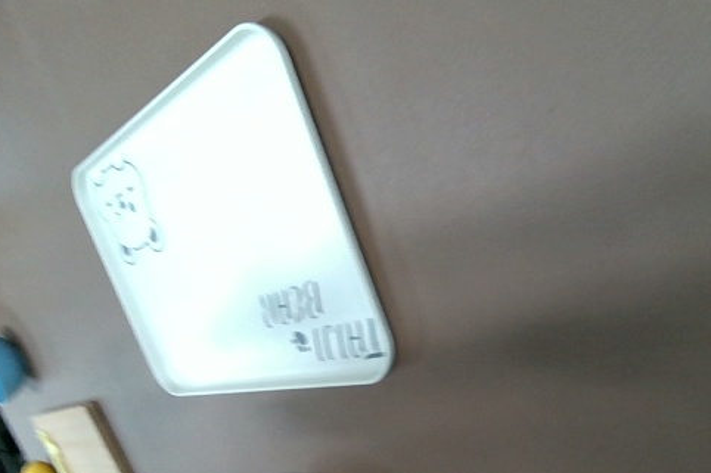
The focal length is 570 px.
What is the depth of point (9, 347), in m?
1.027
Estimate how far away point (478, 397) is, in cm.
38.6
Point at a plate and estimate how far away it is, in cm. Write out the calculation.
Location: (210, 204)
Endpoints: (168, 87), (277, 387)
Size in pixels = sqrt((277 - 168)**2 + (387 - 87)**2) = 319 px
Actual size ~ 26.9 cm
Distance = focal length * actual size / size in pixels = 570 * 26.9 / 319 = 48.1 cm
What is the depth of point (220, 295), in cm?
53.3
